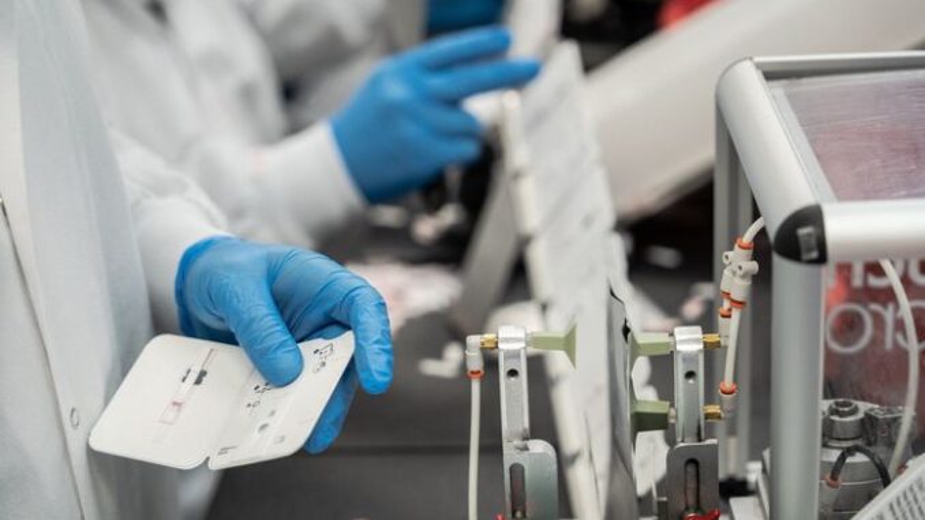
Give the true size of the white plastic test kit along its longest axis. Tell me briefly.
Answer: At full length, the white plastic test kit measures close to 0.133 metres.
